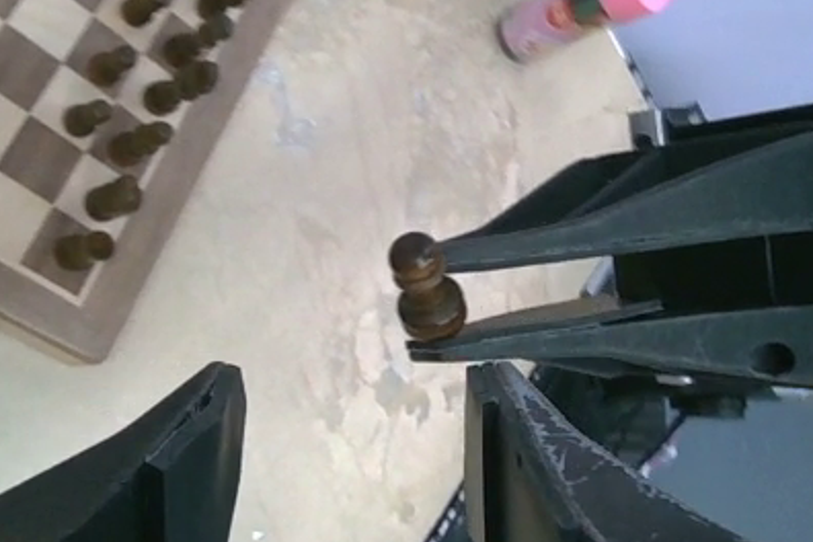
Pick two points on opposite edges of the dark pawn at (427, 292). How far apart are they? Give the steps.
True span ≈ 2.5 cm
Opposite edges: (413, 232), (439, 340)
Span in the image = √((439 - 413)² + (340 - 232)²) = 111 px
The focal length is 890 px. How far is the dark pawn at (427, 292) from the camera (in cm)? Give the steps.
Distance = focal length × true span / span in the image = 890 × 2.5 / 111 = 20.0 cm
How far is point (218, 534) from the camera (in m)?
0.122
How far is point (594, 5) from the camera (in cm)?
61.2
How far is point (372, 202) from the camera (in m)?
0.561
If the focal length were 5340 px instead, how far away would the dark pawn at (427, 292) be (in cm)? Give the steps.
Distance = focal length × true span / span in the image = 5340 × 2.5 / 111 = 120.3 cm
